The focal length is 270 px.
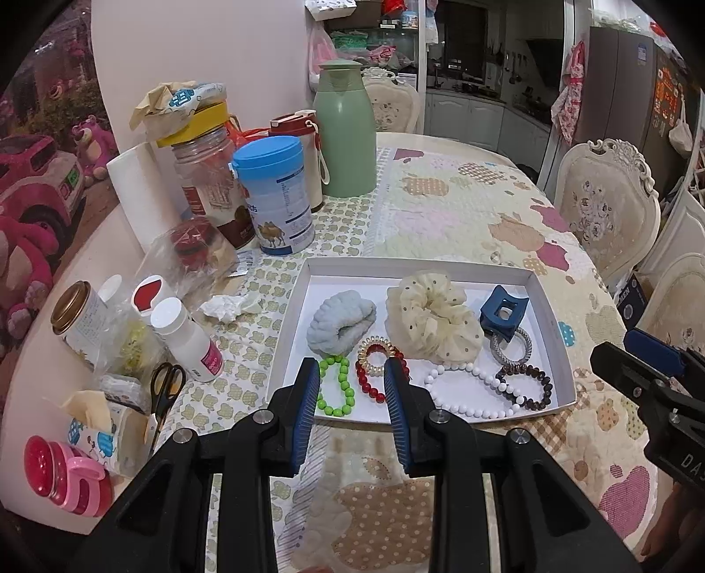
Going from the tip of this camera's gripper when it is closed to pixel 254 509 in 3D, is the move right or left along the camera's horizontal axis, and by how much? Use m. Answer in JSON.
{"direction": "left", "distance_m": 0.022}

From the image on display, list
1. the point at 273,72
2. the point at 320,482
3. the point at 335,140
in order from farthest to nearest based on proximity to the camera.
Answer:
the point at 273,72, the point at 335,140, the point at 320,482

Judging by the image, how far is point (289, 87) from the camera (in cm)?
87.2

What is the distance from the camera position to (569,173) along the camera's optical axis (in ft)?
2.194

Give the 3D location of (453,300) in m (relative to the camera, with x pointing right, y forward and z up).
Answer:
(0.121, 0.311, -0.005)

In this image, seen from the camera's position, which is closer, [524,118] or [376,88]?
[376,88]

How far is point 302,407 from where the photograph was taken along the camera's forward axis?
88 millimetres

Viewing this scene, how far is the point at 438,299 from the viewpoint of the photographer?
31.3 centimetres

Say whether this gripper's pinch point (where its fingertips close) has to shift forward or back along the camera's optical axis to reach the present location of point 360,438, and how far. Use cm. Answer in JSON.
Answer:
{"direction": "forward", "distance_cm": 11.4}

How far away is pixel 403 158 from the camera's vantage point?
26.65 inches

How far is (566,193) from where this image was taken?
0.709m

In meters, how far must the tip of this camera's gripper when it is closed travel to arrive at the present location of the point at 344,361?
0.165

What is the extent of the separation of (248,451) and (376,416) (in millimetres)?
216

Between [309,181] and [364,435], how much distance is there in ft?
1.315

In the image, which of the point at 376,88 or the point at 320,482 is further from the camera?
the point at 376,88

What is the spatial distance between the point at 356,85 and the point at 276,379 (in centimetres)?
49.5

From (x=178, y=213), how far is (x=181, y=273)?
0.118 metres

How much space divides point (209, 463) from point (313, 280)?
33.0cm

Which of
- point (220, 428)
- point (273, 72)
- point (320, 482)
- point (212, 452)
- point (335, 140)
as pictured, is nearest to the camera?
point (212, 452)

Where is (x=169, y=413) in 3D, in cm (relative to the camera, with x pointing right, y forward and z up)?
(-21.8, 24.7, -14.0)

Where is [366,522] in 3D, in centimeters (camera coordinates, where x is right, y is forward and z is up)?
(1.3, 18.7, -21.0)

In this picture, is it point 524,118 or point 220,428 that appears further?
point 524,118

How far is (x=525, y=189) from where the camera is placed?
1.878 feet

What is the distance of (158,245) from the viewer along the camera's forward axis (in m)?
0.315

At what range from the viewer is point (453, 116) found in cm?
252.2

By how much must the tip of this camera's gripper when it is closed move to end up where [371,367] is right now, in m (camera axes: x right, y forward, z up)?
(0.021, 0.154, -0.042)

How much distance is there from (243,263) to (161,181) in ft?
0.656
